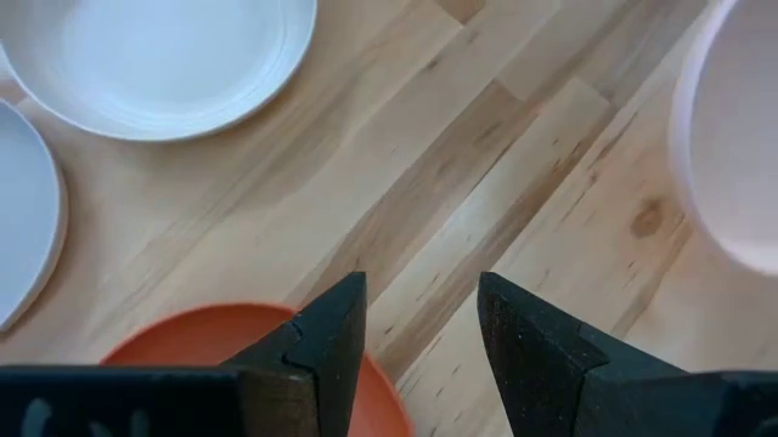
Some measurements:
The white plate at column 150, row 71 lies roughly 27.0 centimetres from the fingertips.
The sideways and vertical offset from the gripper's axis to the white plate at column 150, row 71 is 17.8 centimetres left and 6.2 centimetres up.
